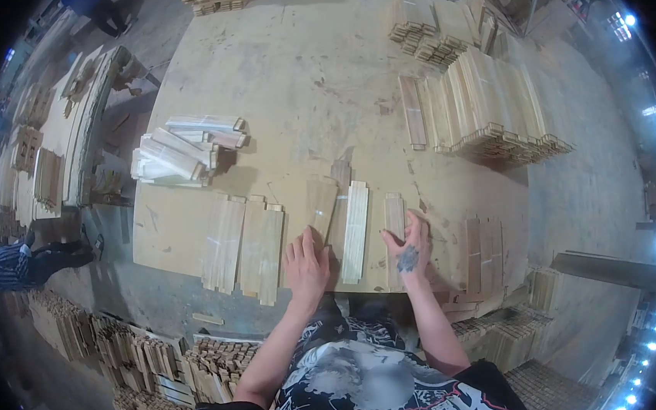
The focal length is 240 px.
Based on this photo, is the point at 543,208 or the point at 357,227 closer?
the point at 357,227

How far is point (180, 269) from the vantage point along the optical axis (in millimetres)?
519

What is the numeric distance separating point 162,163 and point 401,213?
1.977 ft

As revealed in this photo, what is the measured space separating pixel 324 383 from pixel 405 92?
69.0 cm

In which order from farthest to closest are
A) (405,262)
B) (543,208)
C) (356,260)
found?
(543,208) > (356,260) > (405,262)

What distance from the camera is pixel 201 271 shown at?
520mm

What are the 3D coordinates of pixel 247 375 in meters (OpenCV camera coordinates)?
(-0.149, 0.310, 0.332)

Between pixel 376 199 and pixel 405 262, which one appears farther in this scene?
pixel 376 199

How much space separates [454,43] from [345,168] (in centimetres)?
48.4

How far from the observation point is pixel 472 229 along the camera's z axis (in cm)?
56.8

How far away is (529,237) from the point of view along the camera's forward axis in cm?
140.4

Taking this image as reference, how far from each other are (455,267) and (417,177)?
26.7cm

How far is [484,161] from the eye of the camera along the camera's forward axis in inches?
22.93

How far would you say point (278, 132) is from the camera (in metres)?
0.57

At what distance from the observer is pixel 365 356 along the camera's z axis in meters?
0.34

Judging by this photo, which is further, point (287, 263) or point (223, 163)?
point (223, 163)

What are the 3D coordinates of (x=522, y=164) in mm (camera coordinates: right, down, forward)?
(662, -152, 595)

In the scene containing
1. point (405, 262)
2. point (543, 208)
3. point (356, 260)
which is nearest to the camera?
point (405, 262)

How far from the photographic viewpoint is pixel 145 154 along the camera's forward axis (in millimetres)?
477

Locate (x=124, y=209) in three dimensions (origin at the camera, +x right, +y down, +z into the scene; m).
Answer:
(-1.477, 0.006, 1.249)

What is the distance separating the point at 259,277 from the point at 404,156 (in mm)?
467

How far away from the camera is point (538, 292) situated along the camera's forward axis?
998 millimetres

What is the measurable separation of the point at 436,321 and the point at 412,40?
74.5cm
